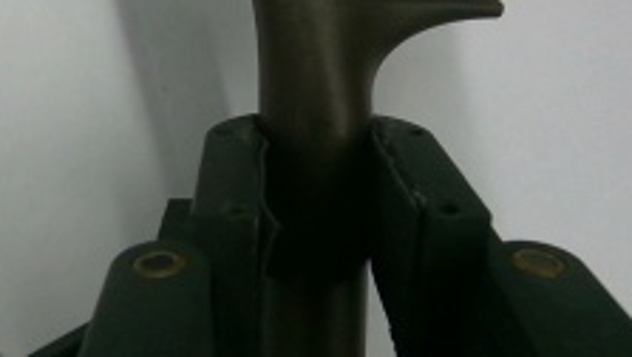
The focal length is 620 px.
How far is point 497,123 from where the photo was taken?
0.157 m

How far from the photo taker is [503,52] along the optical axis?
156 mm

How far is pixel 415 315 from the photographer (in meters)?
0.077

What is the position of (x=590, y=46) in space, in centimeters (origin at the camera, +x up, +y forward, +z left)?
(3.5, 16.7, -7.2)

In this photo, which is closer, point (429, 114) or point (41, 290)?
point (41, 290)

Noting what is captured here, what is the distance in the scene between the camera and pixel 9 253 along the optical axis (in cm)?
11.6

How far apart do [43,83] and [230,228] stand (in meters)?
0.066

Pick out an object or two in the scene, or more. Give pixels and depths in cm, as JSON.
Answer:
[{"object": "comb", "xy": [330, 4], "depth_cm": 8.3}]

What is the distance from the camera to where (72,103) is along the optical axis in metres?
0.117

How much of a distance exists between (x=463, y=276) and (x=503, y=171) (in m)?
0.090

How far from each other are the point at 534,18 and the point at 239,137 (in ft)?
0.335

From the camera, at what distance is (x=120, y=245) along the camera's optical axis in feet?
0.408

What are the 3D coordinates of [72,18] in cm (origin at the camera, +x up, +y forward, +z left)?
(3.1, 11.5, 4.8)

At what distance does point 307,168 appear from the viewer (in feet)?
0.293

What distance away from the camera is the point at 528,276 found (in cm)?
7.0

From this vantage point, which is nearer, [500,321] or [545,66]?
[500,321]

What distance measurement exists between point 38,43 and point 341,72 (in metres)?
0.064

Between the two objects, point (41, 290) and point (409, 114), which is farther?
point (409, 114)
